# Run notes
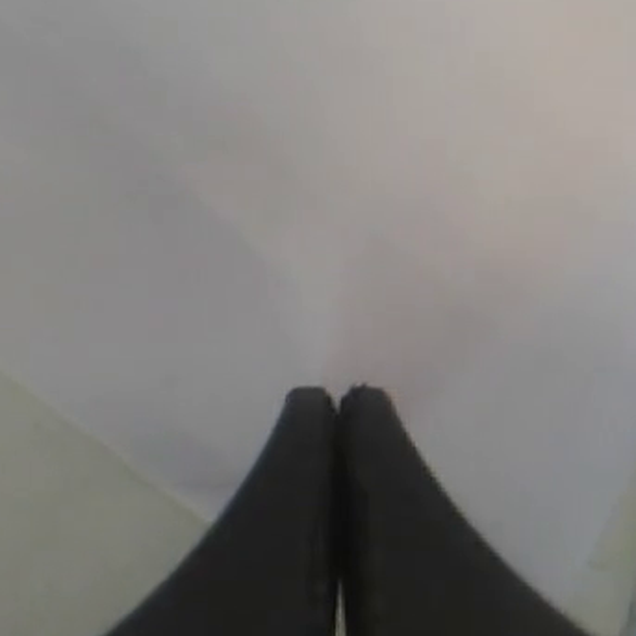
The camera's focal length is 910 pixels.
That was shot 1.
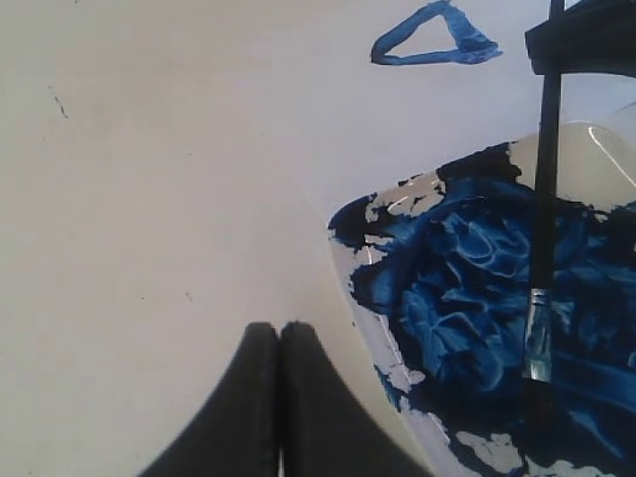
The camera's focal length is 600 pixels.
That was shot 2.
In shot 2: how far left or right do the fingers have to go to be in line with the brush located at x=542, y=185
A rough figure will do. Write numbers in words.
Right by one hundred eighty-six millimetres.

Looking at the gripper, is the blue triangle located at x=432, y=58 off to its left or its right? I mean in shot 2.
Right.

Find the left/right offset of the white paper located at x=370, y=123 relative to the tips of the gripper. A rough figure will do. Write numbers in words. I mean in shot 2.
Right by seventy-seven millimetres.

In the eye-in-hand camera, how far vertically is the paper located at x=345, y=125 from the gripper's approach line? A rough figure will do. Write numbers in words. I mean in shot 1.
Up by thirty-five millimetres.

